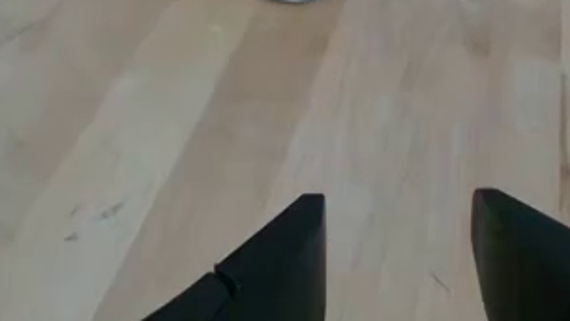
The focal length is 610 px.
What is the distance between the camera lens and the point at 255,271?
76 mm

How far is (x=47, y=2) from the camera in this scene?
13.45 inches

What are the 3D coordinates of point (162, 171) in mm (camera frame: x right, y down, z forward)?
(-56, 5, 288)

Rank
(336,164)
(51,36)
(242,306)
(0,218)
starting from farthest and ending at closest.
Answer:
1. (51,36)
2. (336,164)
3. (0,218)
4. (242,306)

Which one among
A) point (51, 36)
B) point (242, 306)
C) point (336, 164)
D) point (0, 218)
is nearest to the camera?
point (242, 306)

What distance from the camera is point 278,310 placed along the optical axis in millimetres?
67

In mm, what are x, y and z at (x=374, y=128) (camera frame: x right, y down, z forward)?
(47, -17, 316)

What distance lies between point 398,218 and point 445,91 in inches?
3.57

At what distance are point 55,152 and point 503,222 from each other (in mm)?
243

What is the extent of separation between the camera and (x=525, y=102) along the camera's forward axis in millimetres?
339

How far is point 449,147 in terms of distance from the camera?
12.36 inches

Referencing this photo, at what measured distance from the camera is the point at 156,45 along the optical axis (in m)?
0.332

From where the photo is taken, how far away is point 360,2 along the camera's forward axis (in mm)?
371

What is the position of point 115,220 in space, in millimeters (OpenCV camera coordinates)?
(-72, 25, 273)

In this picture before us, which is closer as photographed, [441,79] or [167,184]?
[167,184]

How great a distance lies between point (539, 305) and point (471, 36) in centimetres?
31.4

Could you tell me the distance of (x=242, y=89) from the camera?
32.2 cm

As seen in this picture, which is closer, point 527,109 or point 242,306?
point 242,306

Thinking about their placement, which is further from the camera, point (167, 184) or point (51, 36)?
point (51, 36)

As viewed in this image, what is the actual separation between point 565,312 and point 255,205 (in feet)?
0.717

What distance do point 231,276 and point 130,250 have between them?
201mm

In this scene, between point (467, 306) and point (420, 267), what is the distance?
26 millimetres

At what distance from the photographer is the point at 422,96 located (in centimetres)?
33.3
